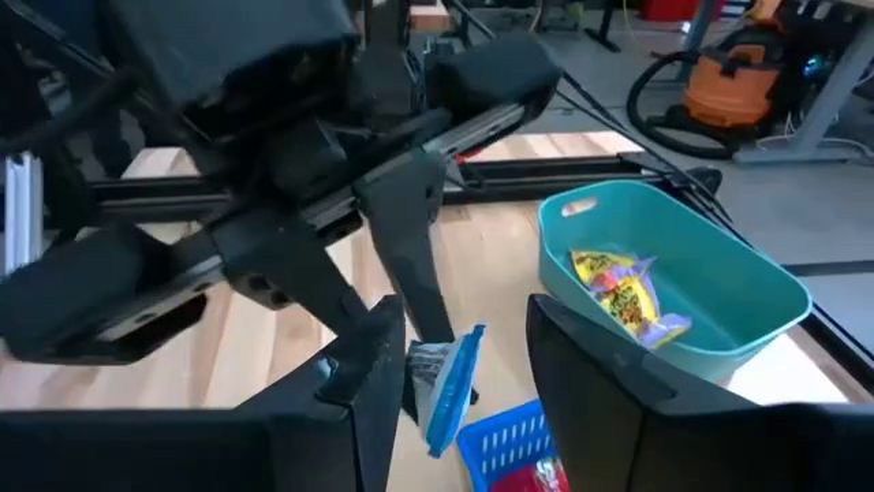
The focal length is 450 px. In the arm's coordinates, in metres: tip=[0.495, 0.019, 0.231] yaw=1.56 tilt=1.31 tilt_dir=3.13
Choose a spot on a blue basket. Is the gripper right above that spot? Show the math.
Blue basket: at (505, 442)
Spot straight below the gripper: (472, 365)
Error right in the image ≈ 0.039 m
Error up in the image ≈ 0.080 m (as if seen from straight overhead; perspective puts the point's pixel below the landing spot)
Image right, in the arm's axes = (cos(yaw), sin(yaw)) = (cos(1.56), sin(1.56)) = (0.011, 1.000)
Image up, in the arm's axes = (-sin(yaw), cos(yaw)) = (-1.000, 0.011)
Move = error right × image right + error up × image up = 0.039 × (0.011, 1.000) + 0.080 × (-1.000, 0.011) = (-0.080, 0.040) m
New position = tip + move = (0.495, 0.019) + (-0.080, 0.040) = (0.415, 0.059) m
Distance to move = √((-0.080)² + 0.040²) = 0.089 m
Lined up (within 0.02 m)? 0.089 ≥ 0.02, so no
